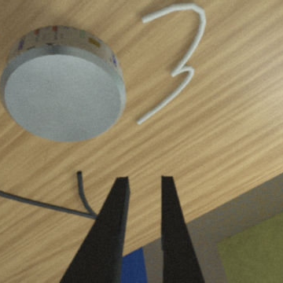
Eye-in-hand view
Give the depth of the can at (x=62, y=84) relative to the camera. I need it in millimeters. about 197 mm
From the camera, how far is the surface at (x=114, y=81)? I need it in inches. about 7.9 in
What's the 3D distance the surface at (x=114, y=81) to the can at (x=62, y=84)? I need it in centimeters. about 3.4 cm
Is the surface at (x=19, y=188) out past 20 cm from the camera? yep
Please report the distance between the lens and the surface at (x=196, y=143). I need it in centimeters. about 31.3 cm
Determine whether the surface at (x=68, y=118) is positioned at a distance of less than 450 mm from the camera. yep
